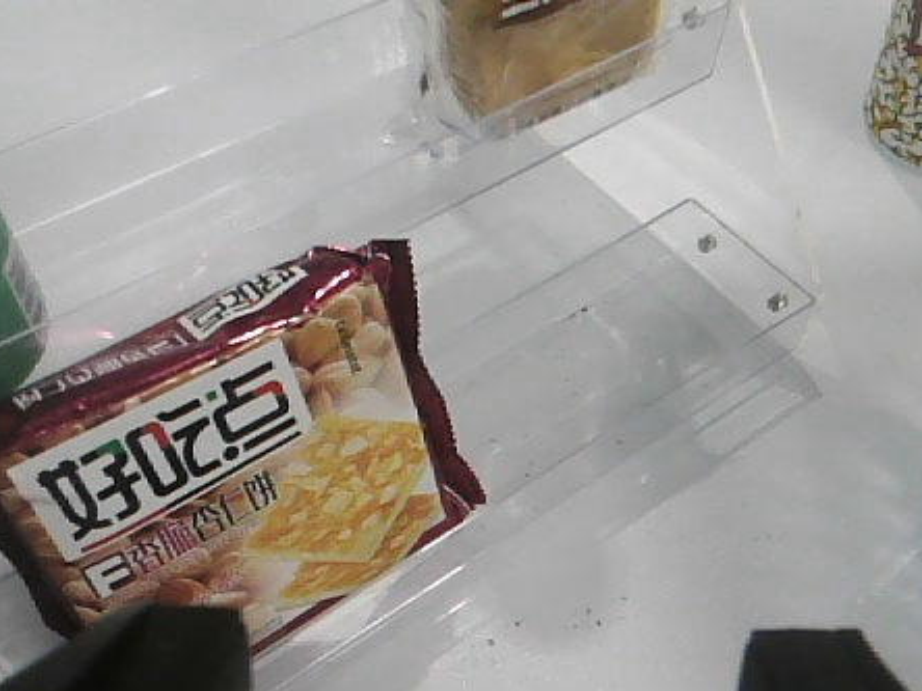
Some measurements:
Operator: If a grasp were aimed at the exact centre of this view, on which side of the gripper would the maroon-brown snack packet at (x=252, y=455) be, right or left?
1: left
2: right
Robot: 1
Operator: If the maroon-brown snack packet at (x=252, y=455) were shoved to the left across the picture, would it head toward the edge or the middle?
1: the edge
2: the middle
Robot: 1
